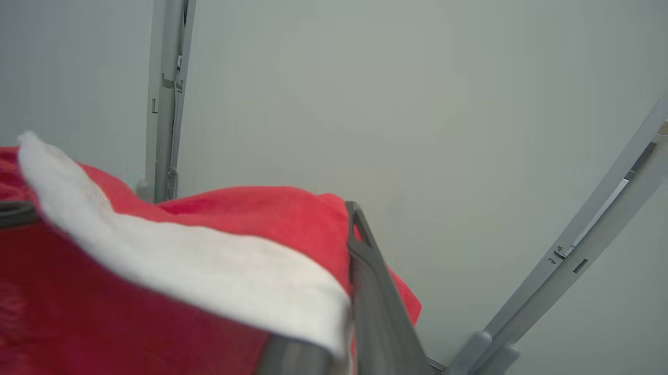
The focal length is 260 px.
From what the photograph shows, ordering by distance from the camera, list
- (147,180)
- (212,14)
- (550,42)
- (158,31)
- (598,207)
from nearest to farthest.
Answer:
(550,42), (598,207), (158,31), (212,14), (147,180)

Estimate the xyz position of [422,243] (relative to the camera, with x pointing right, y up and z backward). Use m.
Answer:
(0.208, -0.131, -0.595)

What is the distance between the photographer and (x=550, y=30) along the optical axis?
0.410 meters

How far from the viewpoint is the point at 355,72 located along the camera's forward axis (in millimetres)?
535

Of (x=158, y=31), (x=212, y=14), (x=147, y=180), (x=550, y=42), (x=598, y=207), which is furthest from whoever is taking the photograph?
(x=147, y=180)

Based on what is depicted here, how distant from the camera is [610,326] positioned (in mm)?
502

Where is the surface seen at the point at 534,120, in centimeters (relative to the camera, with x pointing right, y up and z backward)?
(37.0, 12.4, -46.0)

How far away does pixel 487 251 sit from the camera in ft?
1.810

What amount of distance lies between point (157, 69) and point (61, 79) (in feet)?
0.618

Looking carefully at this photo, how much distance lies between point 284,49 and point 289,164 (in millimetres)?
267

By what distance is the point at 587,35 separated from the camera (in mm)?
395

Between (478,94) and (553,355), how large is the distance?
0.617 m

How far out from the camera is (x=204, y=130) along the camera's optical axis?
0.710 meters

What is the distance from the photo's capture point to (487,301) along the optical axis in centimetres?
58.0

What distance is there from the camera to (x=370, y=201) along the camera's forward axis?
60.9 centimetres

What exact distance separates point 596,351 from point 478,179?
473 millimetres

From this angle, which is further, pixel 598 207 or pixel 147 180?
pixel 147 180

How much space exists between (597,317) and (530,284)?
0.151 m

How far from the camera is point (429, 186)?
55.6cm

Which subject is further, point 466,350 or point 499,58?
point 466,350

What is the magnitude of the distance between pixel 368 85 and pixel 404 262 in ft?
1.380

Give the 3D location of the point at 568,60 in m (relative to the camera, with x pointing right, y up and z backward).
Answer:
(0.401, 0.217, -0.415)

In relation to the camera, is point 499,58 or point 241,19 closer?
point 499,58
